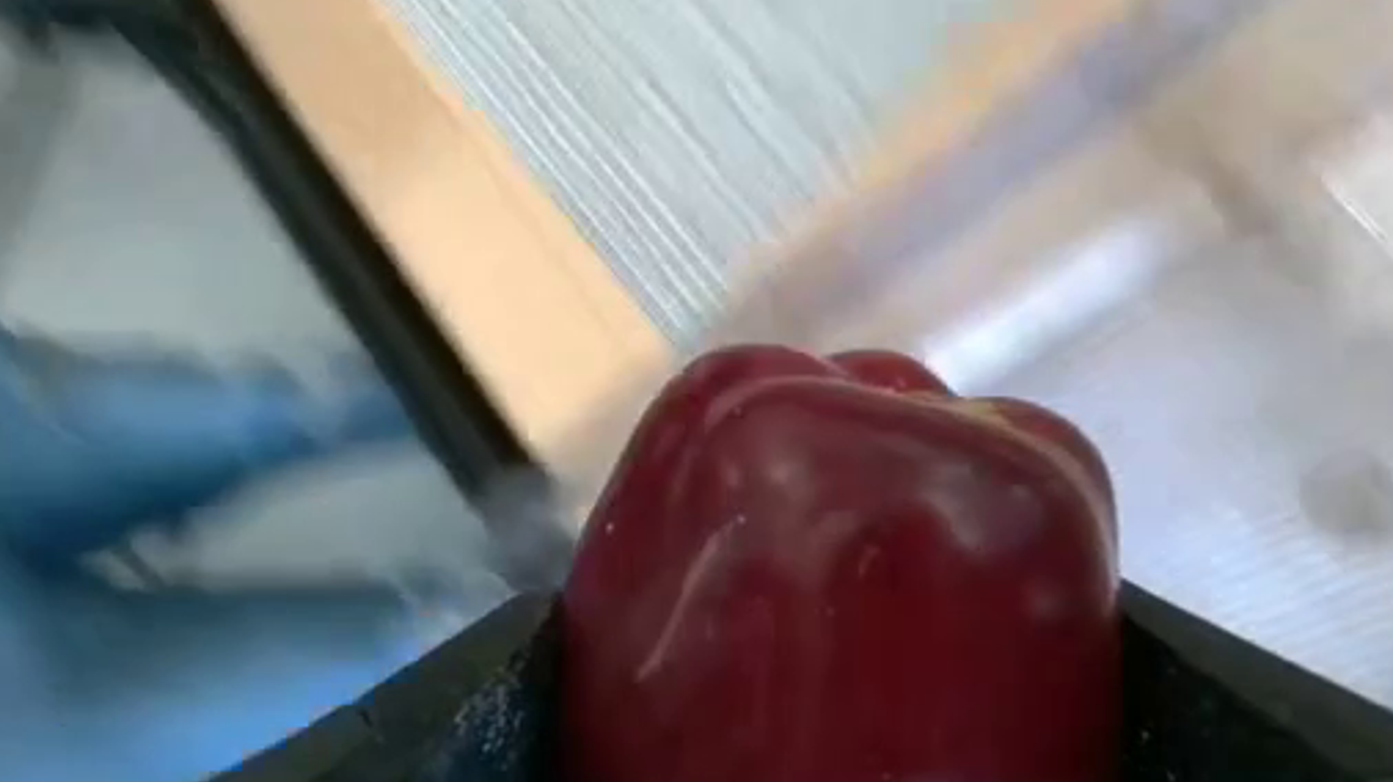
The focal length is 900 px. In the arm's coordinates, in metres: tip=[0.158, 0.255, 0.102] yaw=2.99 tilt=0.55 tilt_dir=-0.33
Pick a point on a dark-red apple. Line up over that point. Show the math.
Dark-red apple: pixel (830, 653)
Spot straight below the gripper: (810, 622)
Offset right in the image ≈ 0.014 m
Offset up in the image ≈ 0.011 m, ignoring height (the point only appears below the landing spot because of the viewpoint)
Image right, in the arm's axes = (cos(yaw), sin(yaw)) = (cos(2.99), sin(2.99)) = (-0.989, 0.151)
Image up, in the arm's axes = (-sin(yaw), cos(yaw)) = (-0.151, -0.989)
Move = offset right × image right + offset up × image up = 0.014 × (-0.989, 0.151) + 0.011 × (-0.151, -0.989) = (-0.016, -0.009) m
Target = tip + move = (0.158, 0.255) + (-0.016, -0.009) = (0.142, 0.246) m
Distance to move = √((-0.016)² + (-0.009)²) = 0.018 m
Lined up already (within 0.02 m)? 0.018 < 0.02, so yes
